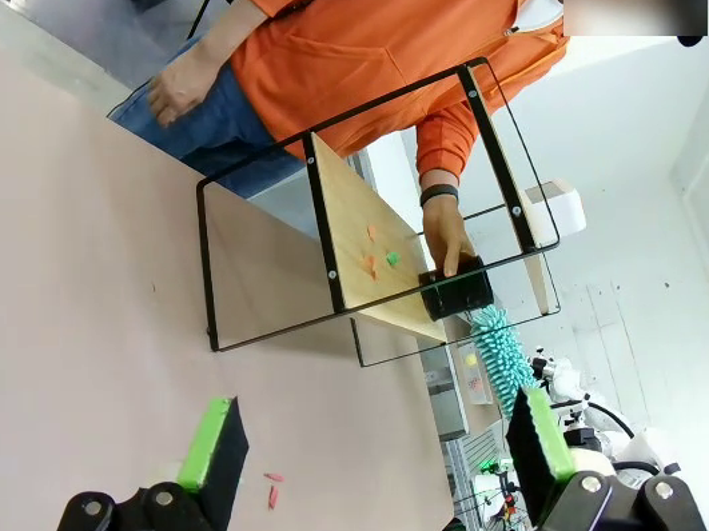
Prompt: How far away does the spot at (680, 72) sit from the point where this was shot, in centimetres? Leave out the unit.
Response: 257.8

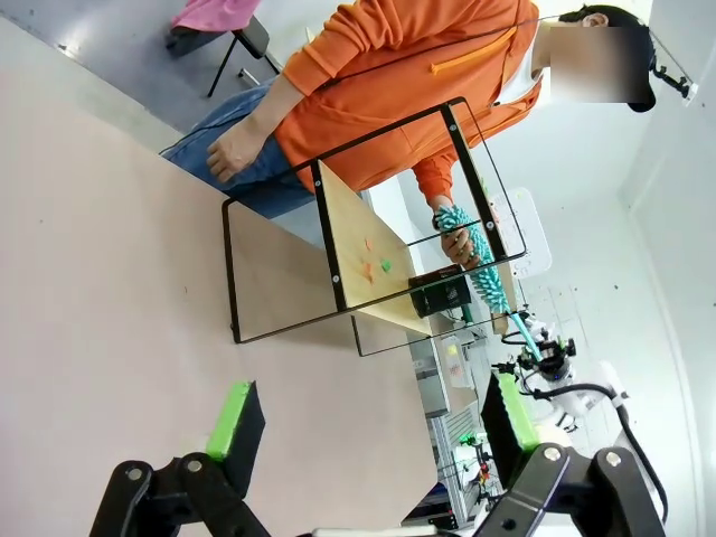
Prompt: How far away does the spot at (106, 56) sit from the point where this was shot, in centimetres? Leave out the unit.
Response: 114.3

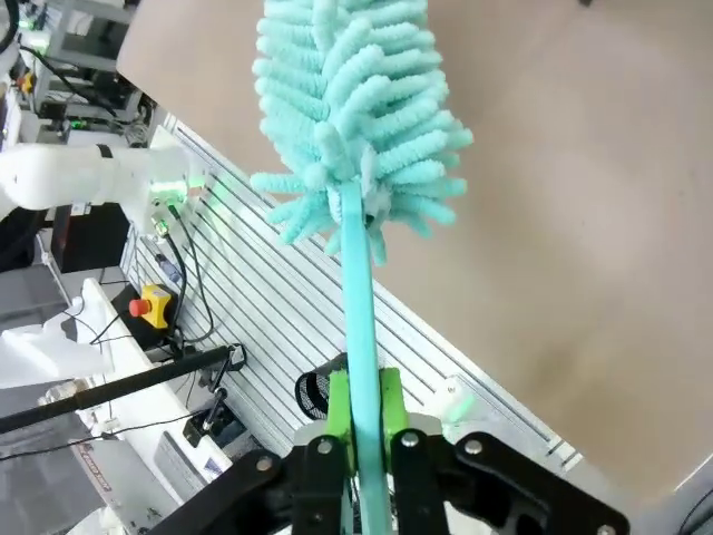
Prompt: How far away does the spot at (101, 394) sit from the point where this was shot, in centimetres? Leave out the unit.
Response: 45.4

